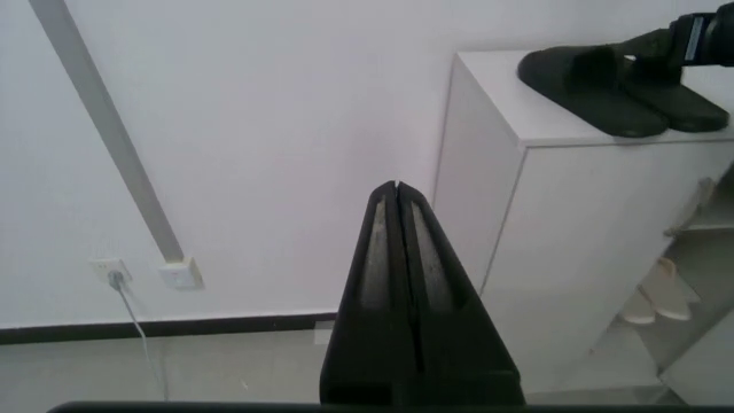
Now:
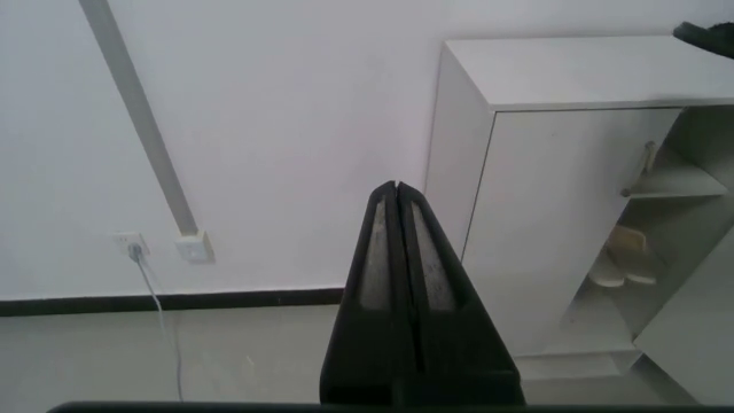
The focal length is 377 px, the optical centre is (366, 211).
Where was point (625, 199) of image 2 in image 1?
[669, 237]
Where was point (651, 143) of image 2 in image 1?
[708, 180]
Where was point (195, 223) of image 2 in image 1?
[181, 249]
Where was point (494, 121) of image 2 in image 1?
[525, 156]
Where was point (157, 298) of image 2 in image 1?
[139, 325]
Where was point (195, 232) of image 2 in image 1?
[181, 258]
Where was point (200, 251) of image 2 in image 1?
[186, 278]
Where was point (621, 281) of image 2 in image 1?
[651, 318]
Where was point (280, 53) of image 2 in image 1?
[269, 66]
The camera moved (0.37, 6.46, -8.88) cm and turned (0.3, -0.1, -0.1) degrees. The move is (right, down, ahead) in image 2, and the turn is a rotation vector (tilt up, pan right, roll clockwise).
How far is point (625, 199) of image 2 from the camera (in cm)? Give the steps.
Match in image 1: (669, 237)
Lens distortion: small
Corrected for the turn = (669, 237) rotated by (-0.3, 0.1, 0.1) degrees = (670, 240)
Disparity in x = 670 - 625 = 45 px
Pixels from centre = 670 - 366 = 304 px
Depth = (focal length * move right - pixels from centre * move ahead) / disparity = (377 * 0.37 - 304 * (-8.88)) / 45 = (139.49 - (-2699.52)) / 45 = 2839.01 / 45 = 63.1 cm
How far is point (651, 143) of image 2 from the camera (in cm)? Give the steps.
Match in image 1: (708, 180)
Lens distortion: small
Corrected for the turn = (708, 180) rotated by (-0.3, 0.1, 0.1) degrees = (709, 183)
Disparity in x = 709 - 651 = 58 px
Pixels from centre = 709 - 366 = 343 px
Depth = (focal length * move right - pixels from centre * move ahead) / disparity = (377 * 0.37 - 343 * (-8.88)) / 58 = (139.49 - (-3045.84)) / 58 = 3185.33 / 58 = 54.9 cm
